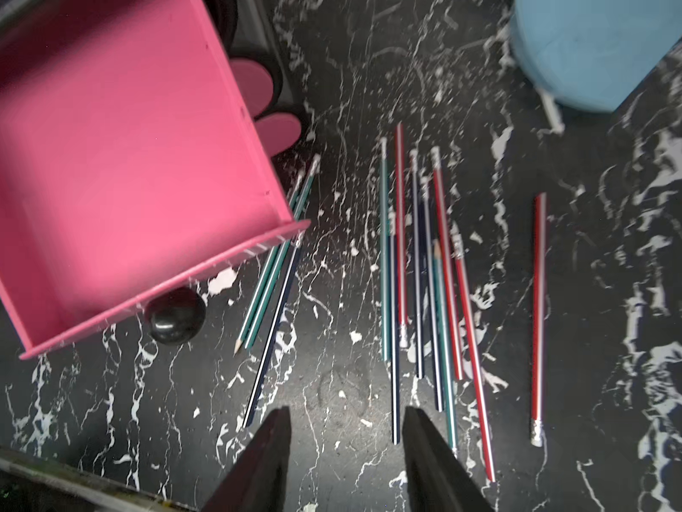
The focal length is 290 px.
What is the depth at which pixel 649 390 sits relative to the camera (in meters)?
0.210

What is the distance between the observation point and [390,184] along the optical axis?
0.266m

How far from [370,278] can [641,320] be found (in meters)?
0.212

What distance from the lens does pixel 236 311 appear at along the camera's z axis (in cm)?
29.1

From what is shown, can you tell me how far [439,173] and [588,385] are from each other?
0.197 metres

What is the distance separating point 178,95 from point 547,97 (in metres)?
0.281

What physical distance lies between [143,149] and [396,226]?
0.622 feet

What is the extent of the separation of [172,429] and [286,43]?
1.283 ft

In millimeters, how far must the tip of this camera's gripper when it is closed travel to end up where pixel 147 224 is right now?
159

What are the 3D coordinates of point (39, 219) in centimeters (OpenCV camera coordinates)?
(-18.5, -2.1, 17.9)

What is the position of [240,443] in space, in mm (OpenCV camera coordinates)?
(-98, 171, 280)

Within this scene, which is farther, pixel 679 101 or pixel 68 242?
pixel 679 101

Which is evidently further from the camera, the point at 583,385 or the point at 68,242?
the point at 583,385

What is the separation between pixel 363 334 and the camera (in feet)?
0.857

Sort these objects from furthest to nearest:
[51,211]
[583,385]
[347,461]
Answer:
[347,461]
[583,385]
[51,211]

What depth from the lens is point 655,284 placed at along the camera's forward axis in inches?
8.42

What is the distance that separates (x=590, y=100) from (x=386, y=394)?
0.284 meters

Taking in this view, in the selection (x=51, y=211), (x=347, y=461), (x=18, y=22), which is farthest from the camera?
(x=347, y=461)

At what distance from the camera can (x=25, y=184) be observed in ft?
0.582

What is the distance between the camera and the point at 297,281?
0.280 metres

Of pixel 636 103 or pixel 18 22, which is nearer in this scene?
pixel 18 22

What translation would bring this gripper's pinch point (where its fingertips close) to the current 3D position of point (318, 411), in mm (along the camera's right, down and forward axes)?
(-24, 83, 171)

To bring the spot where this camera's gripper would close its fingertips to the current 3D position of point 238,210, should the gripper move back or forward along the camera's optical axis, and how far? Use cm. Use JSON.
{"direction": "forward", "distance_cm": 7.5}

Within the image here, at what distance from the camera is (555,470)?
219 millimetres

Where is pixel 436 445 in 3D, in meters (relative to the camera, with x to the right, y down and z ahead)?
(0.026, 0.048, 0.076)

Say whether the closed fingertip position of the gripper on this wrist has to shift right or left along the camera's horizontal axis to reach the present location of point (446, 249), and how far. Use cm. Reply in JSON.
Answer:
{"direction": "right", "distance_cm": 8.8}

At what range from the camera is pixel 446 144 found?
0.257m
